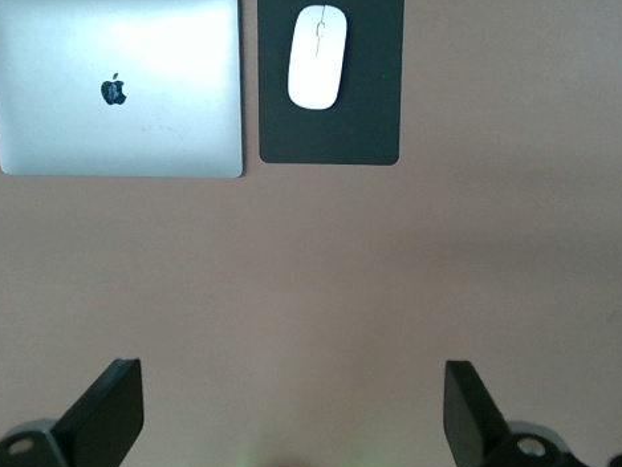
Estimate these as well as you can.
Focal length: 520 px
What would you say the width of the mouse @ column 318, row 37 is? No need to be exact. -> 6 centimeters
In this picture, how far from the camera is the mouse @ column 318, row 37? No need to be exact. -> 57 centimeters
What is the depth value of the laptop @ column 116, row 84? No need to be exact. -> 60 centimeters
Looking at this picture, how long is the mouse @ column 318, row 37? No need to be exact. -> 11 centimeters
